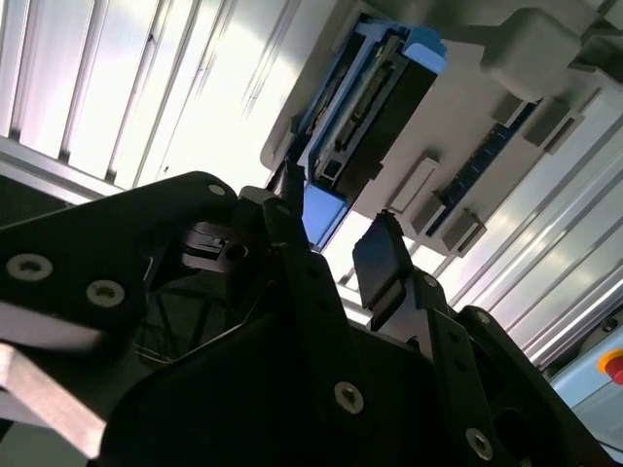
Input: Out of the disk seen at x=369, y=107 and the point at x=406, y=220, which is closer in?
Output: The disk seen at x=369, y=107 sits closer.
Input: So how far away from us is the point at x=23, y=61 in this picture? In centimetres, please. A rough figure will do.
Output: It's roughly 29 cm from the lens.
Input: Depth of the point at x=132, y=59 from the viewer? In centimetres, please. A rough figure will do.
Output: 29 cm.
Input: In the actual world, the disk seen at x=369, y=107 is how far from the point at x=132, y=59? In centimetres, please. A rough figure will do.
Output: Roughly 22 cm.
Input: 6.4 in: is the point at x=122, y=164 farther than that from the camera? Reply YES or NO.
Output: YES.
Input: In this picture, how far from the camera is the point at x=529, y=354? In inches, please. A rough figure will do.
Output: The depth is 18 in.
